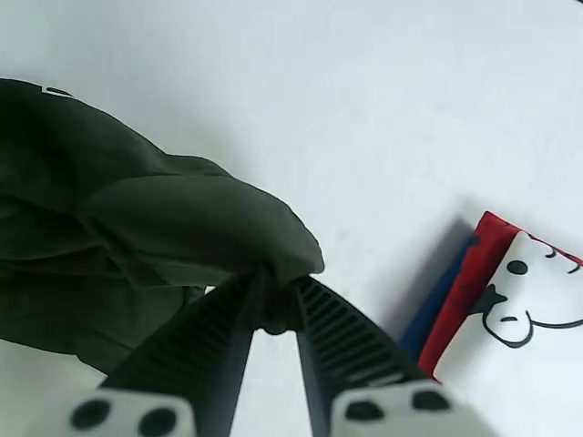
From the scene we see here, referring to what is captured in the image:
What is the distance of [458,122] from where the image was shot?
29.6 centimetres

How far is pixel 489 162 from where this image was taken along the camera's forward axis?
11.70 inches

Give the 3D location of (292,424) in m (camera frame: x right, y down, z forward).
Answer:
(-0.005, 0.138, 0.276)

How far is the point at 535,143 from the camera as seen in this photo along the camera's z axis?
0.30m

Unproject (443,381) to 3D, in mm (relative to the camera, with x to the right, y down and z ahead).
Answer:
(76, 87, 221)

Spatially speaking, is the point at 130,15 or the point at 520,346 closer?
the point at 520,346

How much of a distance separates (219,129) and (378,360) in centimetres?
22.2

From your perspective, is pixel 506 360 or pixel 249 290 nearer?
pixel 249 290

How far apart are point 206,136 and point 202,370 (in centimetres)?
21.5

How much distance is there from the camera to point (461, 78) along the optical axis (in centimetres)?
29.8

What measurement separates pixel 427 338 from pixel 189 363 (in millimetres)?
212

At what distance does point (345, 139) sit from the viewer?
0.29m

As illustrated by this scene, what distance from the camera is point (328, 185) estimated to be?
0.28 m

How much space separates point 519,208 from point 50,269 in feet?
1.02

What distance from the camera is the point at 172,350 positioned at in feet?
0.31

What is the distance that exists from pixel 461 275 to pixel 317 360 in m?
0.19

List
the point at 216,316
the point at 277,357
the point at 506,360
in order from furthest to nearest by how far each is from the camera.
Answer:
the point at 277,357, the point at 506,360, the point at 216,316

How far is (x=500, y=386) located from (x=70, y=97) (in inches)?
11.47

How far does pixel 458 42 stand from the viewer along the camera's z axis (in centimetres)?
29.9

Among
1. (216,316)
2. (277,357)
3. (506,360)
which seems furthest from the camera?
(277,357)

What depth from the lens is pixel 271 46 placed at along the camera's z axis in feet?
0.94

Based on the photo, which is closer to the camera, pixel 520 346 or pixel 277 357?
pixel 520 346

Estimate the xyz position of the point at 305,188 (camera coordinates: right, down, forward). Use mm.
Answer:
(3, -21, 284)
